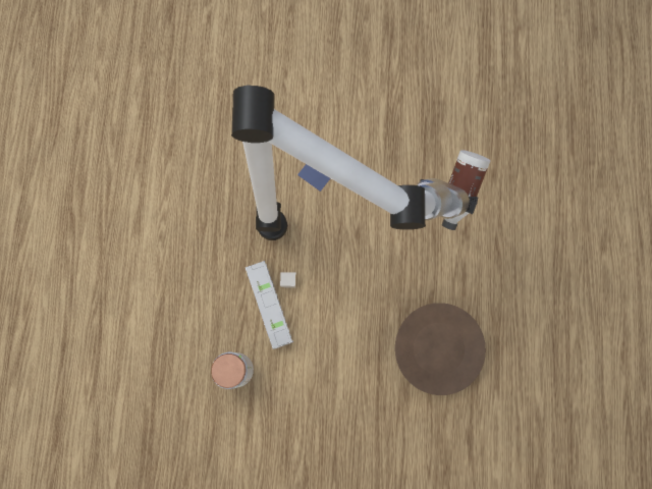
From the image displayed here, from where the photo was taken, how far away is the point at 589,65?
171.0cm

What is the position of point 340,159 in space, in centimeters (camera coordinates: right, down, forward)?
(2.2, -12.4, 96.3)

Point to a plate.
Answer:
[440, 348]

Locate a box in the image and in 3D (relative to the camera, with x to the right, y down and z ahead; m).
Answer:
(269, 305), at (-0.133, 0.143, 1.575)

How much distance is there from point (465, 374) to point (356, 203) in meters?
0.495

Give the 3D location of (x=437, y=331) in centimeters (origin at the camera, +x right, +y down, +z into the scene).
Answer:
(27.1, 21.1, 158.8)

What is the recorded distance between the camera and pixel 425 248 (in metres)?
1.629

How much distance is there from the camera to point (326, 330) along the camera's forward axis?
1.596m

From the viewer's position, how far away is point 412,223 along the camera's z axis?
1.035 metres

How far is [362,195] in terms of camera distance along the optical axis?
3.311ft

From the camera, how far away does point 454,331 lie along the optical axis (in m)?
1.587

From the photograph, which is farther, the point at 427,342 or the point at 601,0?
the point at 601,0

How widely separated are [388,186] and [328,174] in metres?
0.101

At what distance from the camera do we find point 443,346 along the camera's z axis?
62.26 inches

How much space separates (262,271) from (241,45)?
601mm

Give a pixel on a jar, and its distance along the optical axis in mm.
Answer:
(231, 370), 1454 mm

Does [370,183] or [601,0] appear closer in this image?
[370,183]

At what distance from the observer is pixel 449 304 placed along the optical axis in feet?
5.181

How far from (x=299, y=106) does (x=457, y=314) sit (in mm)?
660
